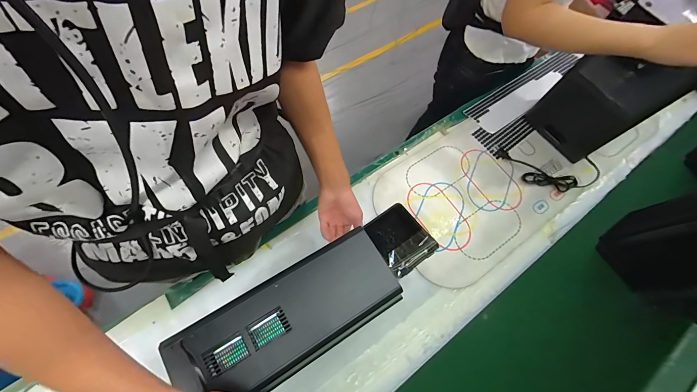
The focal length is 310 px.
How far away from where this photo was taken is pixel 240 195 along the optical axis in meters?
0.40

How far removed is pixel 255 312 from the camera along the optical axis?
471 mm

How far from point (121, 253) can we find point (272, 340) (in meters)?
0.23

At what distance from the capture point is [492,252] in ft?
2.40

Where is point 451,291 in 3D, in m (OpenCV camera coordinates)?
(0.232, 0.216, 0.691)

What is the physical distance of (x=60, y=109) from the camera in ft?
0.64

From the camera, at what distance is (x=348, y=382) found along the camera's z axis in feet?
1.99

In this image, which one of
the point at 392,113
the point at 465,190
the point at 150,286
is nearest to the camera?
the point at 150,286

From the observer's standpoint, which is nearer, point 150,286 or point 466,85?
point 150,286

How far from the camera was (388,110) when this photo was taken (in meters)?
2.04

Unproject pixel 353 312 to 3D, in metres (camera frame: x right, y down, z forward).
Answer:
(0.008, 0.185, 0.487)

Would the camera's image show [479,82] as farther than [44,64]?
Yes

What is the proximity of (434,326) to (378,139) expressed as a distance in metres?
1.61

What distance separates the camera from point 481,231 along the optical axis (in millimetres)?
748

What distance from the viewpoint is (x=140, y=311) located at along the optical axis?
607mm

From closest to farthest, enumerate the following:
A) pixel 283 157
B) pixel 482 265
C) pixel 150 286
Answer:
pixel 283 157, pixel 150 286, pixel 482 265

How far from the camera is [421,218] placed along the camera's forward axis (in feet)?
2.47

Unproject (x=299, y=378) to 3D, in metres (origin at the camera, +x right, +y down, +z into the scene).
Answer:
(-0.093, 0.345, 0.580)

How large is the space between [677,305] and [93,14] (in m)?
0.98

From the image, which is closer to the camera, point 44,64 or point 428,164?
point 44,64

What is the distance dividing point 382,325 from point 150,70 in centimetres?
61.1

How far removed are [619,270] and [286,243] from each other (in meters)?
0.82

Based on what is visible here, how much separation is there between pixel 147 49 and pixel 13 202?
160mm
